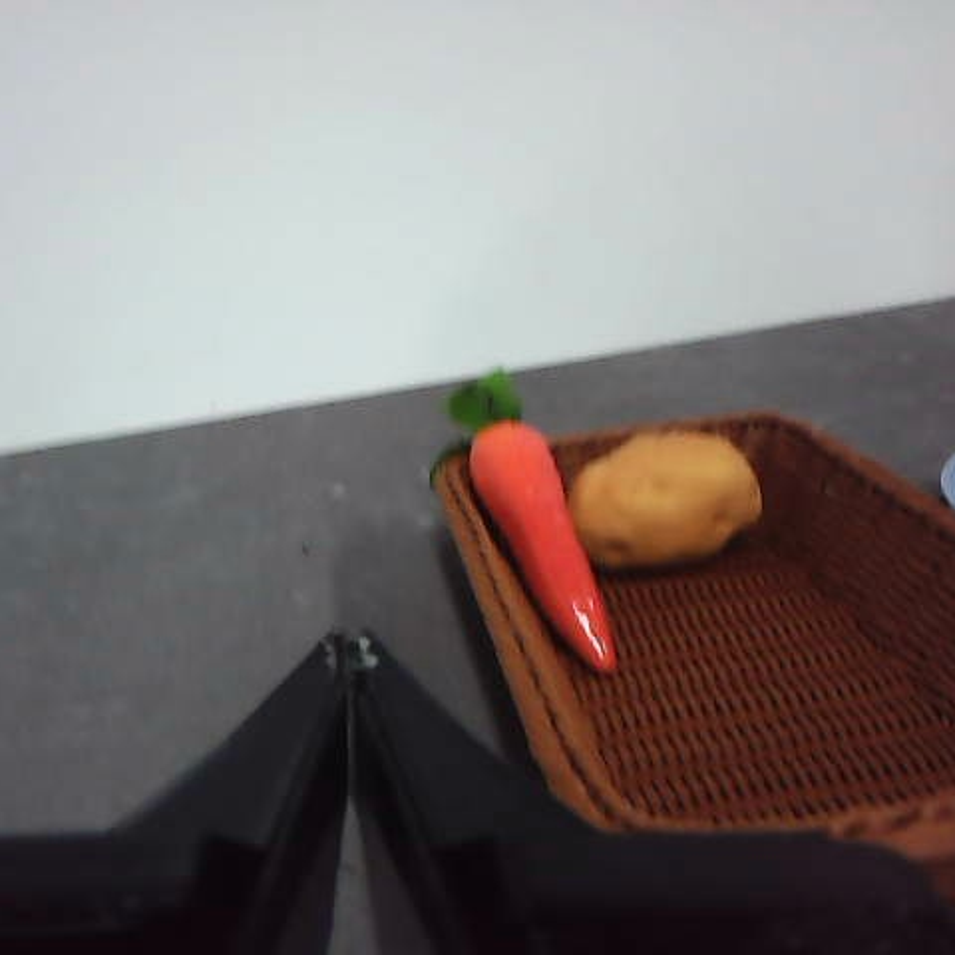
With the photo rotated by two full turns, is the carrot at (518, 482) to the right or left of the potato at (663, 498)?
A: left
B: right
A
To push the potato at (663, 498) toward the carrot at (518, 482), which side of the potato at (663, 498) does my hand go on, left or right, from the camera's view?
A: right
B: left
A
